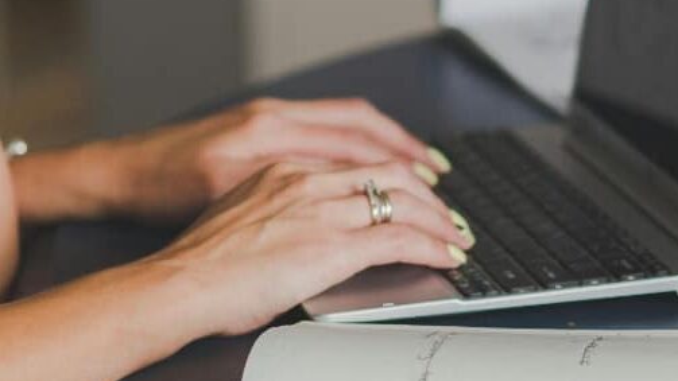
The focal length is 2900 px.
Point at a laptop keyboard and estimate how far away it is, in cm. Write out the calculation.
Pixel: (533, 224)
Endpoints: (441, 146), (667, 275)
Apparent span = √((667 - 441)² + (275 - 146)²) = 260 px
Real span ≈ 11.0 cm
Depth = focal length · real span / apparent span = 2900 · 11.0 / 260 = 122.7 cm
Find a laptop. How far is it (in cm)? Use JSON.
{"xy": [642, 88], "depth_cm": 129.6}
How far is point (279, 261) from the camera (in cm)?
113.5
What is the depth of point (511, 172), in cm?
129.7
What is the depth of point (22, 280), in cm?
124.3
